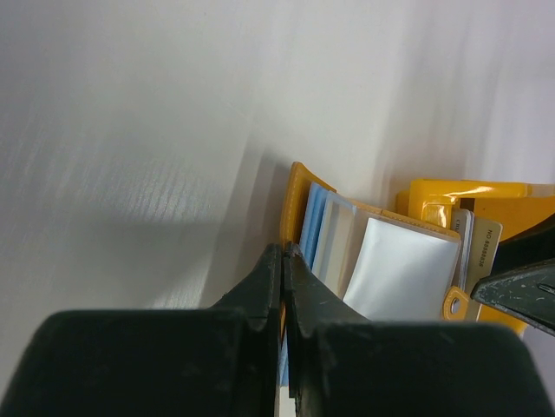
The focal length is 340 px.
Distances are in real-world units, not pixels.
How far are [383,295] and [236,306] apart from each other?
0.134 metres

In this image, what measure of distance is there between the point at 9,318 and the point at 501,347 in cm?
13.3

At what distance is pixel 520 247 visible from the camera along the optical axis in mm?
228

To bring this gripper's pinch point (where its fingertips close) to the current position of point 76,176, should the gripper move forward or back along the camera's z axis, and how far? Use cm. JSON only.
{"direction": "back", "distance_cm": 3.4}

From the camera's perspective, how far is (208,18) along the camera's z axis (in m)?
0.140

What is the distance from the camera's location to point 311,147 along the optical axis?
192mm

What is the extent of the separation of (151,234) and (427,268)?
15.8 cm

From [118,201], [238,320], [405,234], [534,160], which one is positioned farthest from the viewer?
[534,160]

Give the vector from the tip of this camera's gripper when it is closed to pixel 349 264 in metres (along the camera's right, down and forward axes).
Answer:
(0.034, 0.010, 0.026)

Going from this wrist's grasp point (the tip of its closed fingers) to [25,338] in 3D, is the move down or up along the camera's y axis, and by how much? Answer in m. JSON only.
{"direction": "down", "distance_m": 0.024}

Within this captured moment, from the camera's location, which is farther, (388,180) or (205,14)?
(388,180)

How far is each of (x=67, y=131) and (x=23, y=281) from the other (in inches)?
1.99

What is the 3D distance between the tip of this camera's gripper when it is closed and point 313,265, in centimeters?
2.0

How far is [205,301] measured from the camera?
156 millimetres

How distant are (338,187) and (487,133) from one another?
0.908ft

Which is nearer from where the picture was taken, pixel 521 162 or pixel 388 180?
pixel 388 180

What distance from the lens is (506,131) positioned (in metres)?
0.435

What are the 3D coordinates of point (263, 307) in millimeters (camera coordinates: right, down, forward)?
(-4, 23, 79)

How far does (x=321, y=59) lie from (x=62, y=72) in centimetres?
12.9

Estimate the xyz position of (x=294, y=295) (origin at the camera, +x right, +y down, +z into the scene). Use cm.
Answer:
(0.3, 2.2, 8.7)

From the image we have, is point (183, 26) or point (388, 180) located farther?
point (388, 180)

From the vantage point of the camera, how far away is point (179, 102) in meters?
0.136

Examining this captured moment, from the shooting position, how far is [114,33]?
11.7cm

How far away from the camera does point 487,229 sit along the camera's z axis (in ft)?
0.730

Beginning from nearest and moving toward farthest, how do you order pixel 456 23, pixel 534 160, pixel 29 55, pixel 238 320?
pixel 238 320 < pixel 29 55 < pixel 456 23 < pixel 534 160

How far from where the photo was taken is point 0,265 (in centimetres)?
10.4

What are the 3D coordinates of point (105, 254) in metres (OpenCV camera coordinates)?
(-0.065, 0.017, 0.124)
